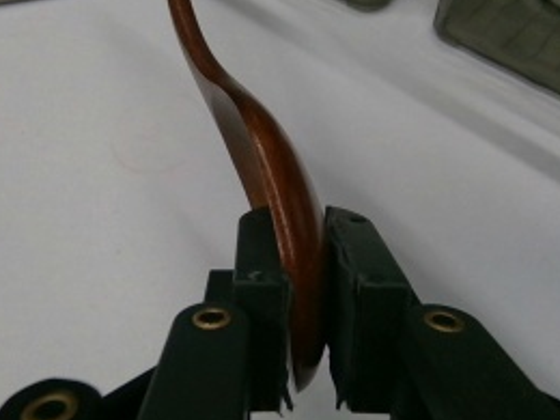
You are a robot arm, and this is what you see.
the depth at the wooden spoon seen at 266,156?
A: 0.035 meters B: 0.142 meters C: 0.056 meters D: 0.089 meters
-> D
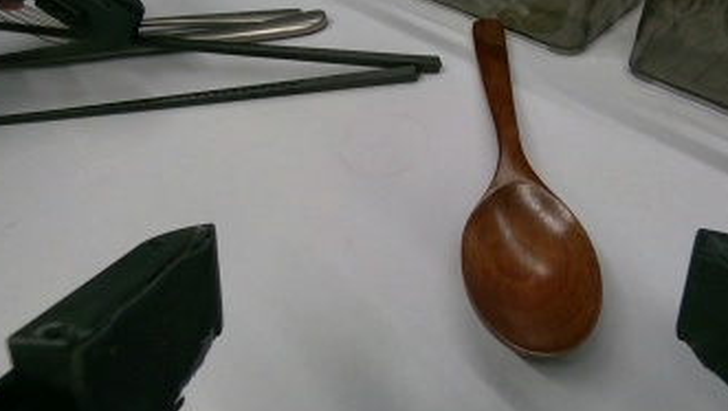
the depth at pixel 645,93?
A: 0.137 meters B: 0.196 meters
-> B
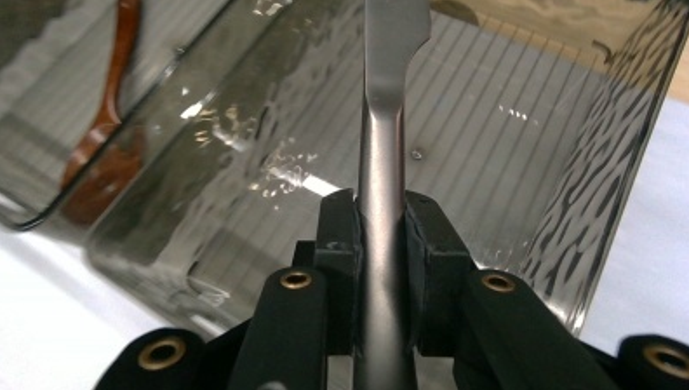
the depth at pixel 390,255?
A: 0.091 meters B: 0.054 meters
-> A
